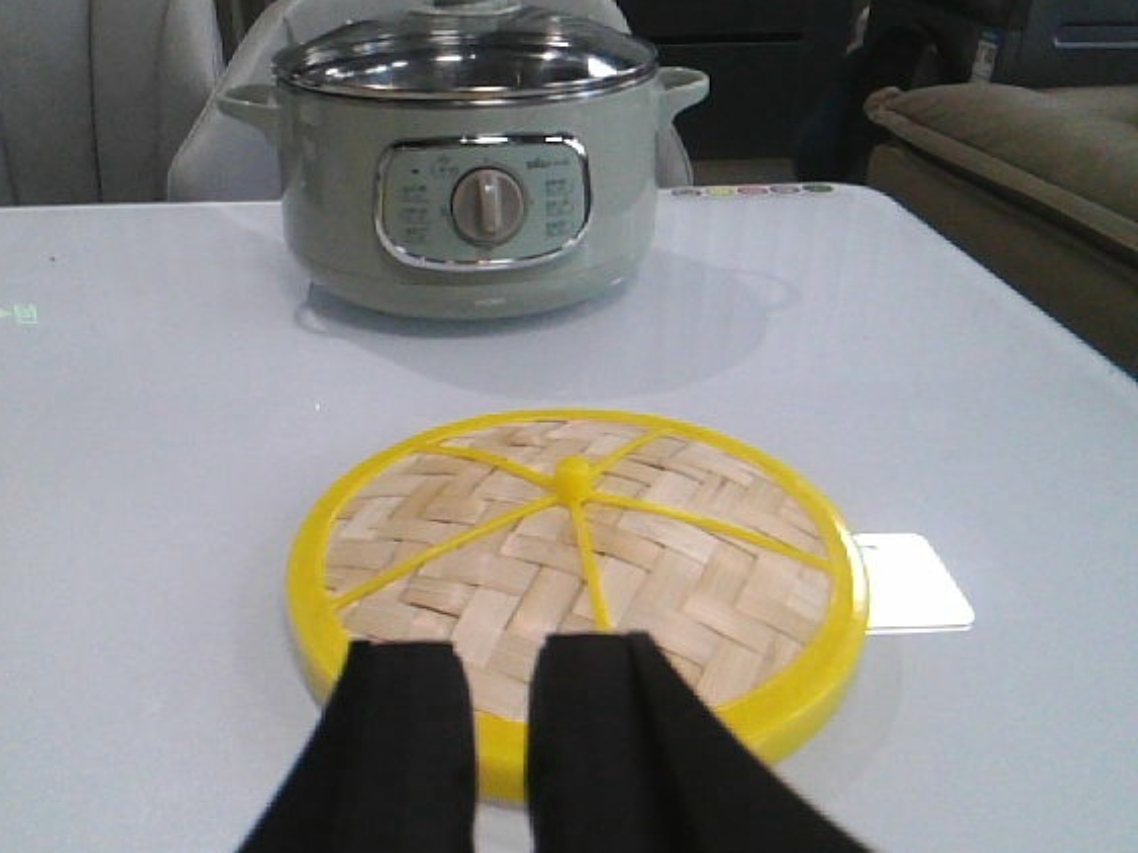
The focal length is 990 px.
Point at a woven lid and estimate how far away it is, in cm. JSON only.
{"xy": [494, 534], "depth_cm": 36.8}
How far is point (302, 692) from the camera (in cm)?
34.8
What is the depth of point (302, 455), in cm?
49.0
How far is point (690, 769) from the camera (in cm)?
8.5
